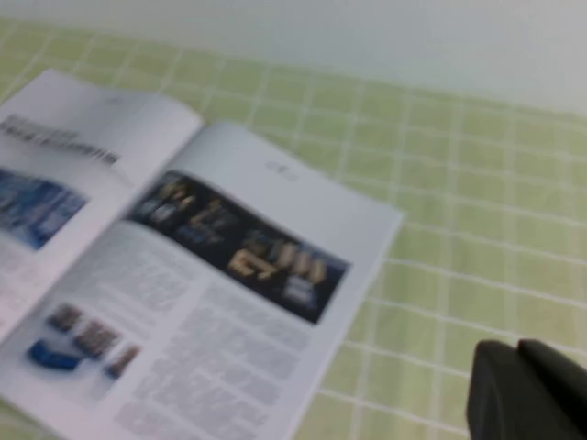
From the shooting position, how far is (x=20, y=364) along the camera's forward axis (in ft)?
1.287

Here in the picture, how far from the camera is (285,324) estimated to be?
408 mm

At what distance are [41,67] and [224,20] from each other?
199 mm

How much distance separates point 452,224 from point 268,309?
17.3 cm

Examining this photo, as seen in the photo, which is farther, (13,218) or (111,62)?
(111,62)

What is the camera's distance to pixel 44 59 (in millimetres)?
595

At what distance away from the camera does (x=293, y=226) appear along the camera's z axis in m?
0.462

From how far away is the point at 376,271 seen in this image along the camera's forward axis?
0.437 m

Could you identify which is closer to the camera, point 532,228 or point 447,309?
point 447,309

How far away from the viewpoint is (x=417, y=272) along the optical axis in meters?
0.436

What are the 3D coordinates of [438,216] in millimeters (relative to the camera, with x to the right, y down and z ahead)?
(124, -13, 471)

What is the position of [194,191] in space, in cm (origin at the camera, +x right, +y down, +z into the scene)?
(-8.4, -3.6, 48.3)

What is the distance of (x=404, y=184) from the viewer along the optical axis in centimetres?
49.3

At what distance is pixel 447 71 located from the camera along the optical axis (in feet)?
1.799

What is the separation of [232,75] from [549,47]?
0.303 m

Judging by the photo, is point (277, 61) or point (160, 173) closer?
point (160, 173)

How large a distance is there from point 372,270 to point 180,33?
343mm

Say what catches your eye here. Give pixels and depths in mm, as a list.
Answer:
- book (183, 267): 437 mm
